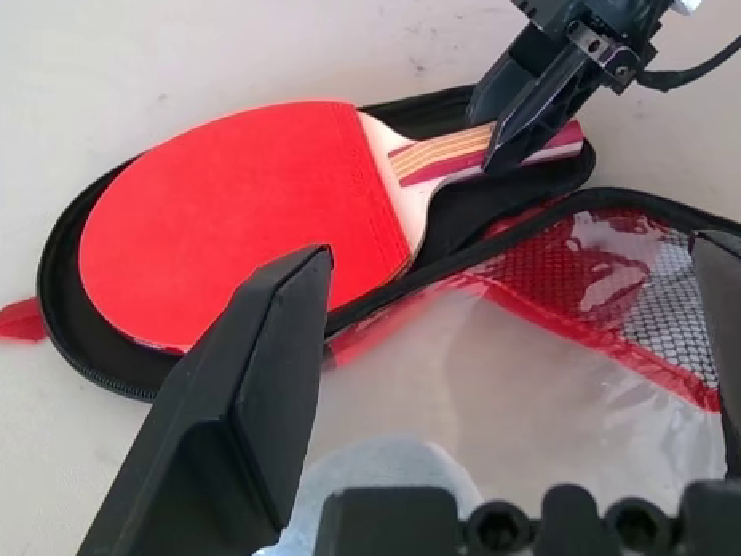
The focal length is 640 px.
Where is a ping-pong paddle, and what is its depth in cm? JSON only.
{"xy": [264, 182], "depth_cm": 32.5}
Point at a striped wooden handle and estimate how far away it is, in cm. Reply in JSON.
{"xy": [455, 154], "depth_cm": 33.0}
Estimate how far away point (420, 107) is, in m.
0.39
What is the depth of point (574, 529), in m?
0.06
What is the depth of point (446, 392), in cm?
27.6
